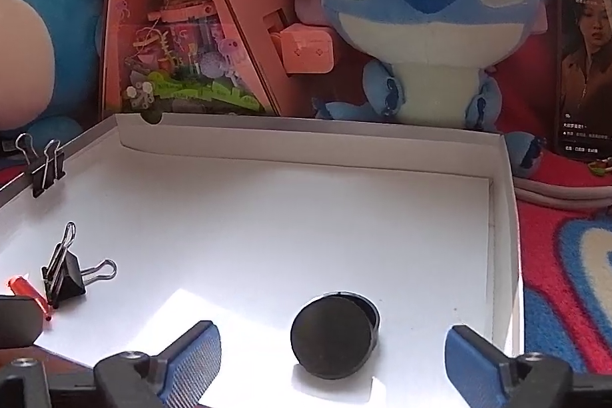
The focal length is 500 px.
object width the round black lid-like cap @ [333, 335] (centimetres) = 3.5
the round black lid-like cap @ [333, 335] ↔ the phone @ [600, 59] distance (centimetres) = 30.1
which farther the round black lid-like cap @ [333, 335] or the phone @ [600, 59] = phone
